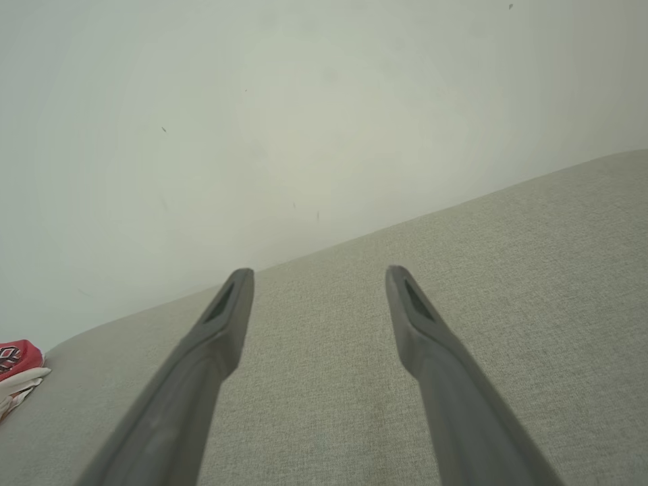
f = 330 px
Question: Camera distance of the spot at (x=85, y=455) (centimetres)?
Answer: 28.3 centimeters

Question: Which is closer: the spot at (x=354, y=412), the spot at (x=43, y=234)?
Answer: the spot at (x=354, y=412)

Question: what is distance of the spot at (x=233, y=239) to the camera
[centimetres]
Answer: 68.0 centimeters

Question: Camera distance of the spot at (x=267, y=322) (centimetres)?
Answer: 36.0 centimeters

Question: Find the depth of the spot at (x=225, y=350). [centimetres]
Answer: 8.3 centimeters

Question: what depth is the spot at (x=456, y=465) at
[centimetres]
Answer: 5.6 centimeters

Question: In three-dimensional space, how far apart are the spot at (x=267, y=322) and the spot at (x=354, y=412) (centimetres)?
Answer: 16.7 centimeters

